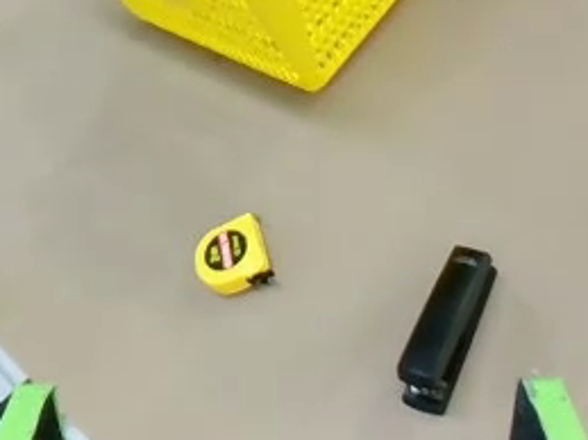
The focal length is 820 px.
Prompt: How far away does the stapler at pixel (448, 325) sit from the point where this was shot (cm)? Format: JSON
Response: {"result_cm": 56.4}

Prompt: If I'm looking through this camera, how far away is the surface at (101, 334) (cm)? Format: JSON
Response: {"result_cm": 69.7}

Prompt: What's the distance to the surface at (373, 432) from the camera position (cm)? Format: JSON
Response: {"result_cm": 57.9}

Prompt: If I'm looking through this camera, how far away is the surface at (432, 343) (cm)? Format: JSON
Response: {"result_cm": 56.2}

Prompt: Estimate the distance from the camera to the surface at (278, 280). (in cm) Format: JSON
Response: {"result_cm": 67.0}

